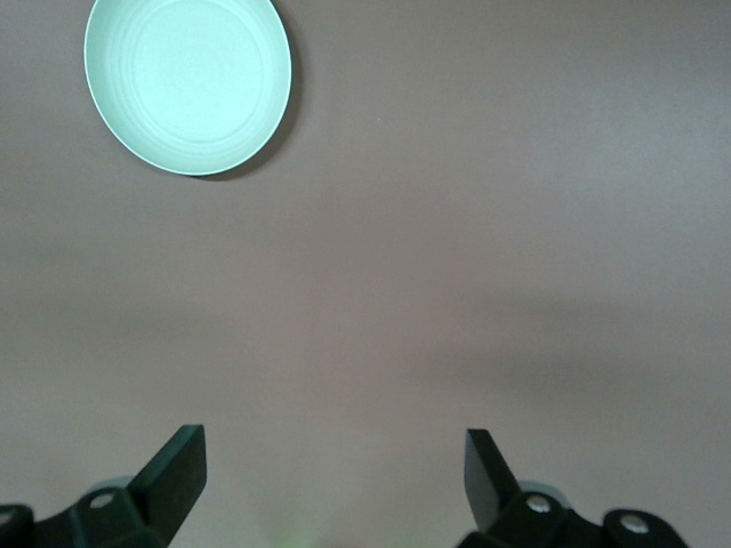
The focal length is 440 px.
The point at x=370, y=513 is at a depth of 61.6 cm.
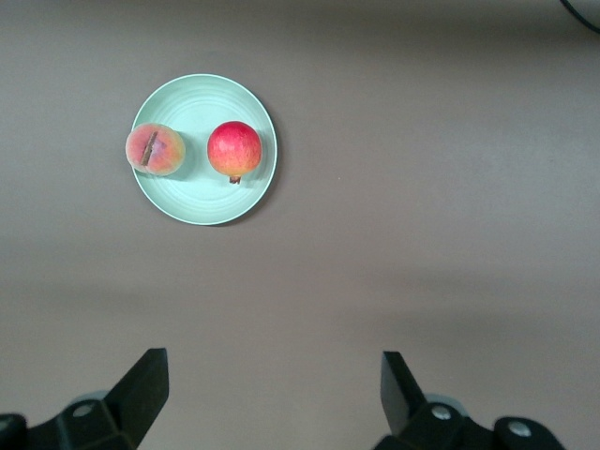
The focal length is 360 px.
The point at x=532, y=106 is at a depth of 55.5 cm.
